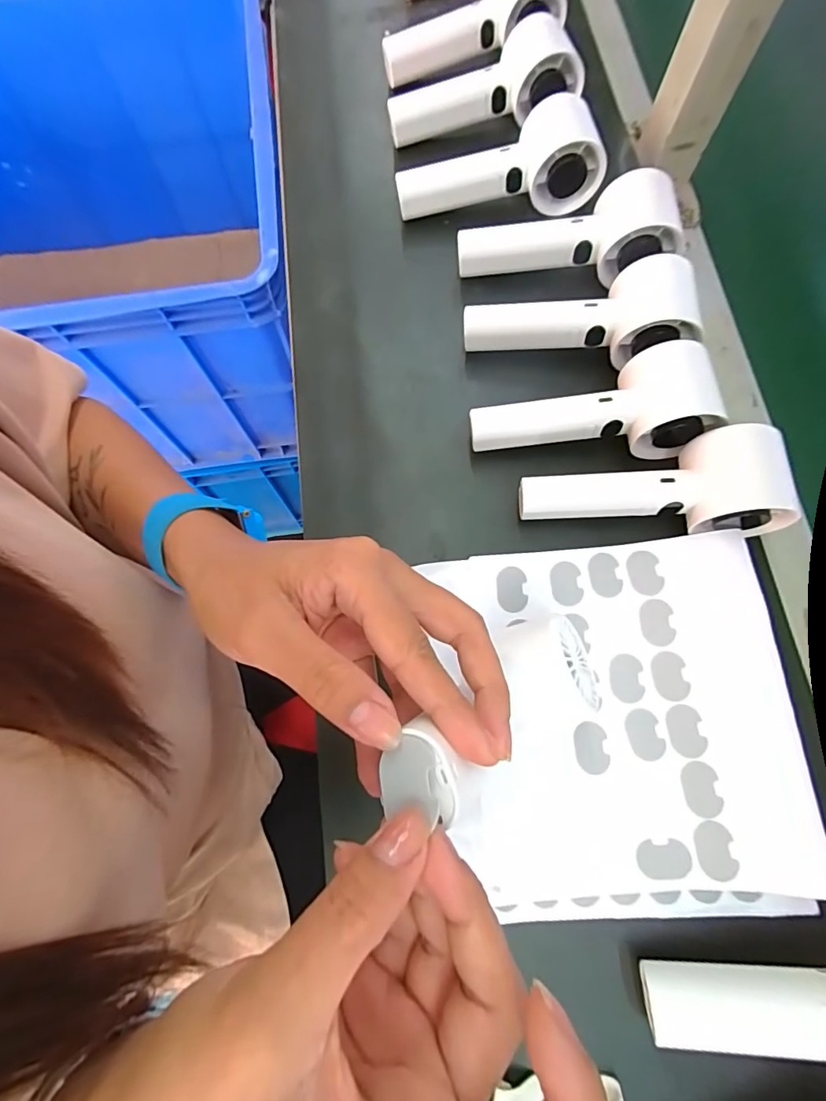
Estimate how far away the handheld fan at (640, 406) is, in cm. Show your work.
Edge pixels: (472, 450), (712, 367)
Real size ~ 17.1 cm
Size in pixels = sqrt((712 - 472)**2 + (450 - 367)**2) = 254 px
Focal length ~ 490 px
Distance from the camera = focal length * real size / size in pixels = 490 * 17.1 / 254 = 33.0 cm
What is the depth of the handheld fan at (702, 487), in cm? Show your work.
Edge pixels: (520, 481), (793, 481)
Real size ~ 17.2 cm
Size in pixels = 793 - 520 = 273 px
Distance from the camera = focal length * real size / size in pixels = 490 * 17.2 / 273 = 30.9 cm
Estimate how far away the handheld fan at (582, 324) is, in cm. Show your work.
Edge pixels: (464, 349), (696, 286)
Real size ~ 17.1 cm
Size in pixels = sqrt((696 - 464)**2 + (349 - 286)**2) = 240 px
Distance from the camera = focal length * real size / size in pixels = 490 * 17.1 / 240 = 34.9 cm
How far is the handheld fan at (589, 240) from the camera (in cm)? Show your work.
Edge pixels: (460, 276), (677, 199)
Real size ~ 17.1 cm
Size in pixels = sqrt((677 - 460)**2 + (276 - 199)**2) = 230 px
Distance from the camera = focal length * real size / size in pixels = 490 * 17.1 / 230 = 36.4 cm
